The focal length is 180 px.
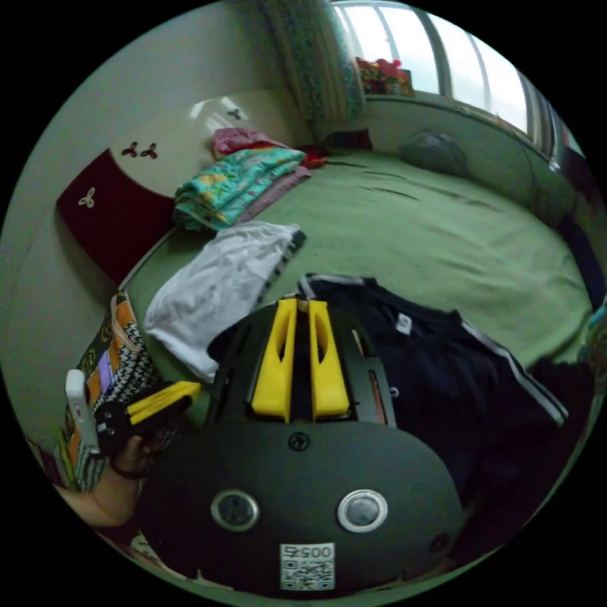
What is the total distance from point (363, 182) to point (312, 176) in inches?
10.46

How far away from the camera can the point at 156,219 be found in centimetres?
54.8

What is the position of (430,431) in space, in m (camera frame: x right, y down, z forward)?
(0.179, 0.174, 0.176)

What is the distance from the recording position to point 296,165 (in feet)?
2.12

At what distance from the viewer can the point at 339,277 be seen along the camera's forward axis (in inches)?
12.70

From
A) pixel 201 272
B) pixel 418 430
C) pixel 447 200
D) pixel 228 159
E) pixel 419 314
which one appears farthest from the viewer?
pixel 228 159

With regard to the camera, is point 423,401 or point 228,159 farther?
point 228,159

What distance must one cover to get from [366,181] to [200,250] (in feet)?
2.32

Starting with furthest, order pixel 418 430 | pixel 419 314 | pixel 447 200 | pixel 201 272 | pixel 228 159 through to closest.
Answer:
1. pixel 228 159
2. pixel 447 200
3. pixel 201 272
4. pixel 419 314
5. pixel 418 430

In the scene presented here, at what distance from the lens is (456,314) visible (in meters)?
0.24

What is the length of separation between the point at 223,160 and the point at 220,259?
2.031 feet

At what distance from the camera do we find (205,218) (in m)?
0.50

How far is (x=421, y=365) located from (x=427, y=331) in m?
0.07

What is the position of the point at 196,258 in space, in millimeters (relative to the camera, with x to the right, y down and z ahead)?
(-291, -135, 412)

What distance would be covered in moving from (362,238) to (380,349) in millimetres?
280

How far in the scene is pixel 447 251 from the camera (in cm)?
33.3

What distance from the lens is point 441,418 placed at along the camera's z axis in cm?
17.8

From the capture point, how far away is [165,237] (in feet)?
2.02

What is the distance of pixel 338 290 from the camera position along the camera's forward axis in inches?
12.41

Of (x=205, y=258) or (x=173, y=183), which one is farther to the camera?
(x=173, y=183)

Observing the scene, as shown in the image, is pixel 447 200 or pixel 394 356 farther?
pixel 447 200

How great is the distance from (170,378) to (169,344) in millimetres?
76

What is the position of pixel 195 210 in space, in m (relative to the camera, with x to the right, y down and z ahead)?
(-0.378, -0.339, 0.485)
